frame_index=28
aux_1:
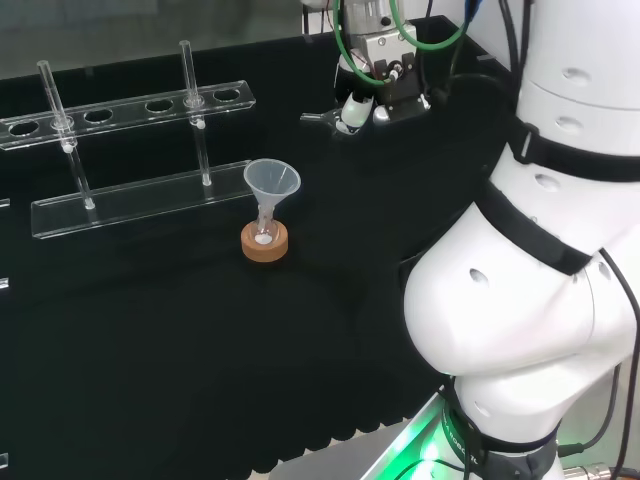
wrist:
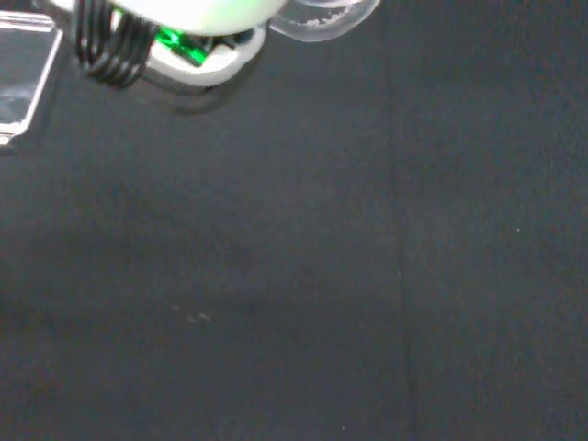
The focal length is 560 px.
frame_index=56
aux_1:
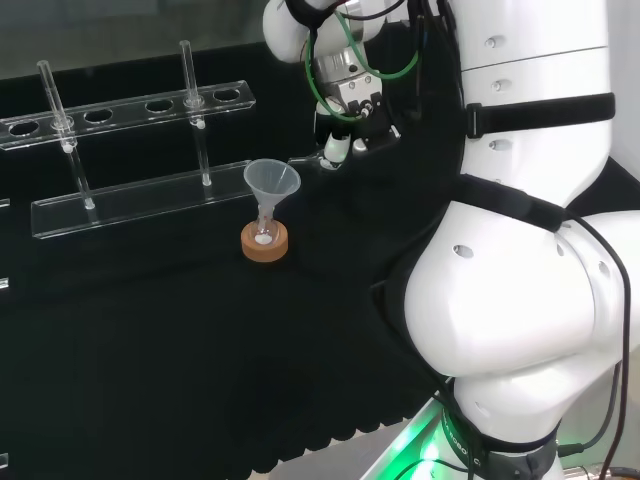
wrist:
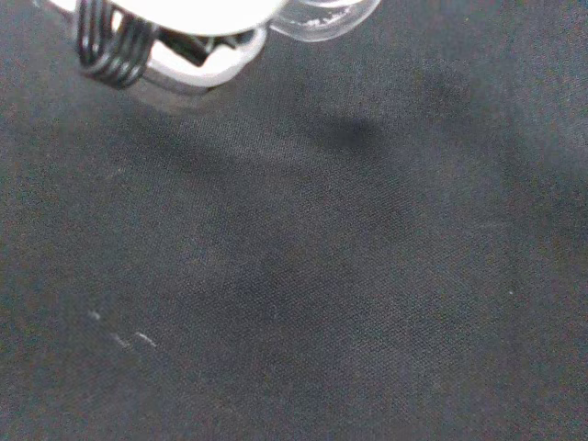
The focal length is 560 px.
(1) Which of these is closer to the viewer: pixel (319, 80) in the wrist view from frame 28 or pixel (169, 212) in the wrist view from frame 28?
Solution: pixel (169, 212) in the wrist view from frame 28
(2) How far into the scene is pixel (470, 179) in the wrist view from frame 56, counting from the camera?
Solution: around 17.7 cm
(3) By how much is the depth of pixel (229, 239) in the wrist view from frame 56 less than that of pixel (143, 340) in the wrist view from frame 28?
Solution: 10.2 cm
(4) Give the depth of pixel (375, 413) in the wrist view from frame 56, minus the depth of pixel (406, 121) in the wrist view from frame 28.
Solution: -20.0 cm
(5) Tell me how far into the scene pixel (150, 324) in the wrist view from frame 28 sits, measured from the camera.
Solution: around 26.8 cm
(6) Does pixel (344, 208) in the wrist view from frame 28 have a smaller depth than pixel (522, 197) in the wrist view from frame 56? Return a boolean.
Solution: false
